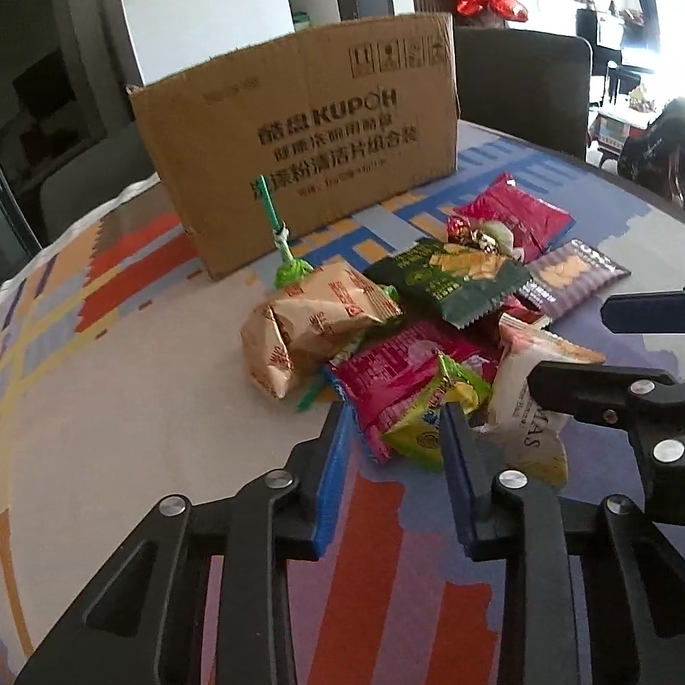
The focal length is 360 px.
What would you say the width of the brown COSTA packet @ (291,333) is in meters? Reply in plain English.
Somewhere near 0.038 m.
Roughly how long would you say the brown COSTA packet @ (291,333) is in meters? Reply in plain English.
About 0.076 m, I think.
depth of the brown COSTA packet @ (291,333)
Give it in meters. Reply in plain English.
Estimated at 0.154 m.
What's the as-the-crow-flies distance from the brown COSTA packet @ (291,333) to the cardboard box @ (343,114) in meters? Reply in plain English.
I get 0.158 m.
